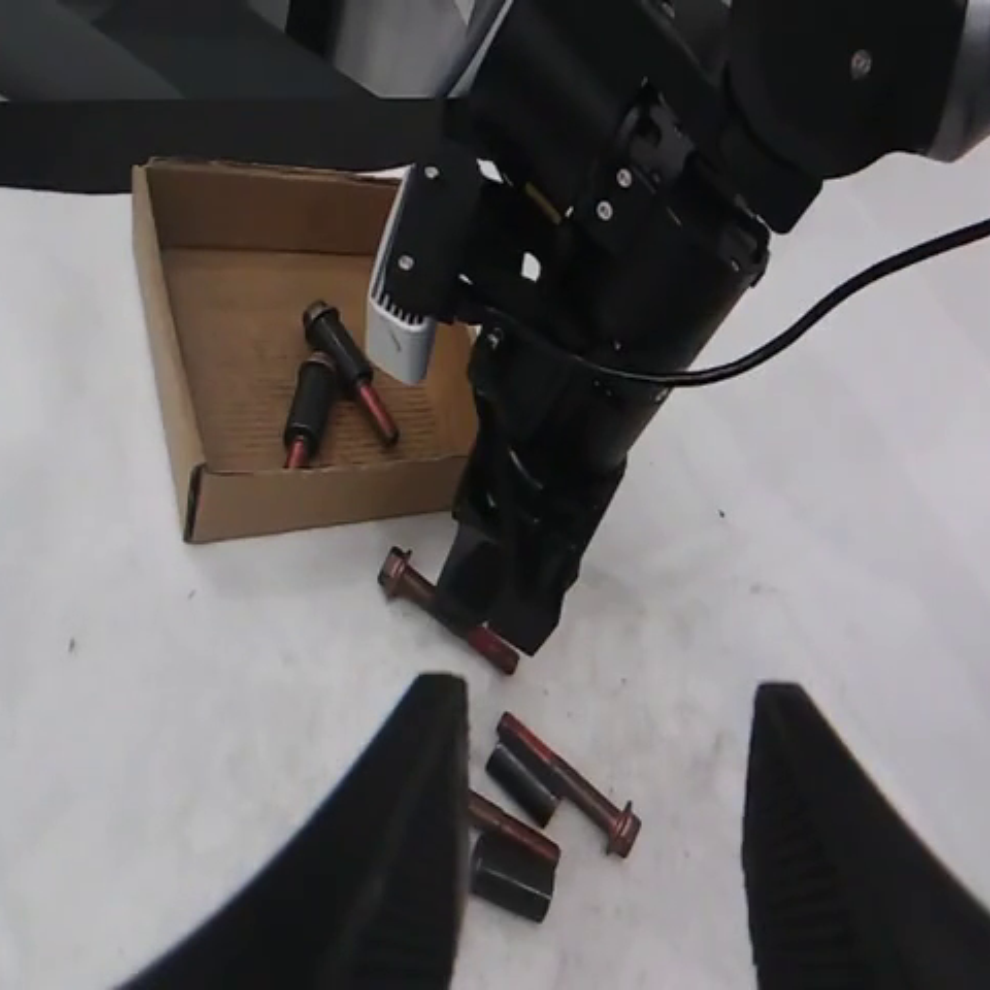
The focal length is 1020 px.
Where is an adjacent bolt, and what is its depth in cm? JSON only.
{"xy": [615, 819], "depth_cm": 36.9}
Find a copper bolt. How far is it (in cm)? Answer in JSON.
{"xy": [487, 815], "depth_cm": 34.7}
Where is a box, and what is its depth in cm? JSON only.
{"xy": [236, 242], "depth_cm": 48.8}
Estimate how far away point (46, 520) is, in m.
0.363
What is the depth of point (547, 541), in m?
0.341
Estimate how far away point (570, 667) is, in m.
0.412
